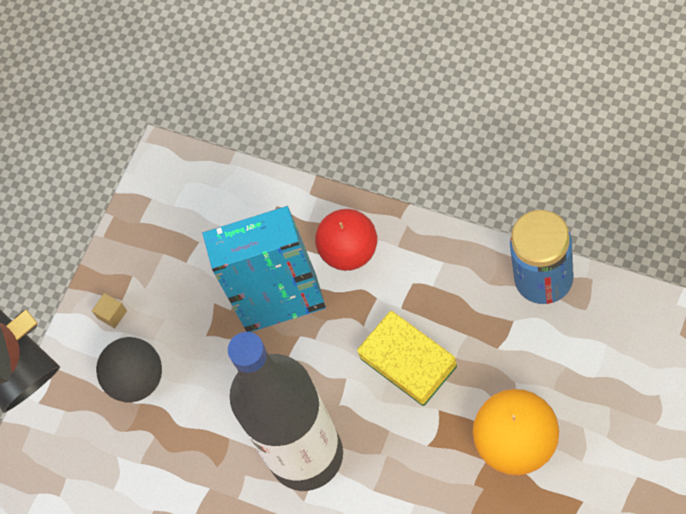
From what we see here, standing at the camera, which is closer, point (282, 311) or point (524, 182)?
point (282, 311)

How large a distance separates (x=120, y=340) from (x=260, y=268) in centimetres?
18.1

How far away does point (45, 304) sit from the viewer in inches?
99.98

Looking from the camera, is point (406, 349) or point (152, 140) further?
point (152, 140)

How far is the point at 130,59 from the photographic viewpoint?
2.699 metres

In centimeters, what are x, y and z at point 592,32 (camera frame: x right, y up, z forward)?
(39.8, 35.9, 259.2)

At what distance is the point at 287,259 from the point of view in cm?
155.7

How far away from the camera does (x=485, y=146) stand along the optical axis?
99.91 inches

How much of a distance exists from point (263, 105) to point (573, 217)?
21.07 inches

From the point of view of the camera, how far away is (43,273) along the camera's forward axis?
2.562 m

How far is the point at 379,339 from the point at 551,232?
0.681 feet

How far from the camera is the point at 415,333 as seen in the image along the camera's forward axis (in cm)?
162.7

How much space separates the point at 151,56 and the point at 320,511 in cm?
127.9

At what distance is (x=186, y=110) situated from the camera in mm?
2644

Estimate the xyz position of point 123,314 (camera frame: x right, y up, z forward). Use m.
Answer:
(-0.230, -0.061, 1.711)

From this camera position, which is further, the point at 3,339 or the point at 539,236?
the point at 539,236

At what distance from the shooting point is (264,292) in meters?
1.607
